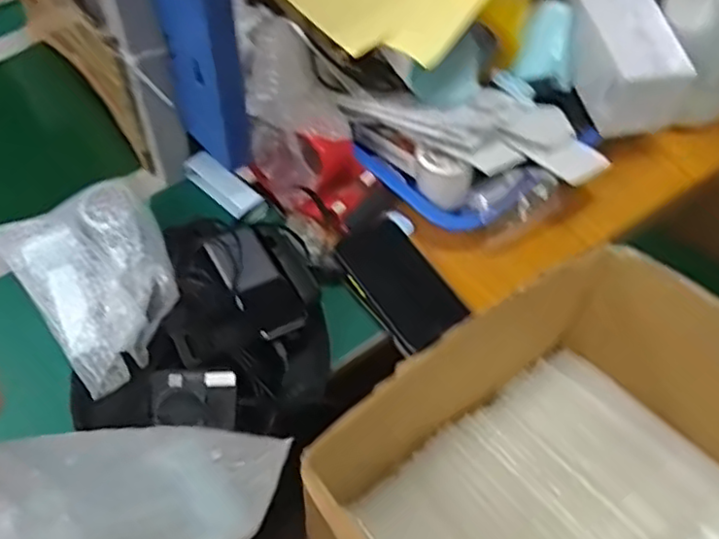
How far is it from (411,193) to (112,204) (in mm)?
309

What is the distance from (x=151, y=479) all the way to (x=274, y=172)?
0.49 m

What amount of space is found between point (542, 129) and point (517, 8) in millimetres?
136

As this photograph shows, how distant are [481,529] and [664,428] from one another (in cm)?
19.0

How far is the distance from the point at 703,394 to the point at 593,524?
22.1cm

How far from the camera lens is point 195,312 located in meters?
0.57

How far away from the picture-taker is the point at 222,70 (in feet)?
2.00

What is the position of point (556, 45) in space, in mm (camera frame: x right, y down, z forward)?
(211, -245, 797)

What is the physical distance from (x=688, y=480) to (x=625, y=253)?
0.671 feet

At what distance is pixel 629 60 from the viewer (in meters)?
0.72

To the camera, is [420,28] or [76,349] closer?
[76,349]

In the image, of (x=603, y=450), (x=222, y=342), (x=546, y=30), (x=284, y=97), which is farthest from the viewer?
(x=546, y=30)

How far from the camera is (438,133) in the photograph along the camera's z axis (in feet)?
2.23

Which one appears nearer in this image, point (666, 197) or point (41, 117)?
point (666, 197)

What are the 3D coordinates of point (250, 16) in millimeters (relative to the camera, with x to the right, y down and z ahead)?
(-119, -264, 719)

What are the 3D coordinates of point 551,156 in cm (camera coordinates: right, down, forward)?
(18.7, -11.0, 71.2)

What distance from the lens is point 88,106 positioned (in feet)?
3.14

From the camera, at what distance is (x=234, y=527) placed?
30.4 centimetres

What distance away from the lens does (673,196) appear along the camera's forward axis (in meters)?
0.77

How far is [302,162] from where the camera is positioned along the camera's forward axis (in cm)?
72.2

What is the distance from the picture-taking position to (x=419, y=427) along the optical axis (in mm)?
632

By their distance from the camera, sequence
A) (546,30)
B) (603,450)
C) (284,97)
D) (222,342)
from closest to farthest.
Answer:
(222,342) → (603,450) → (284,97) → (546,30)

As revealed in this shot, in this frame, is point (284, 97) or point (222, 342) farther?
point (284, 97)
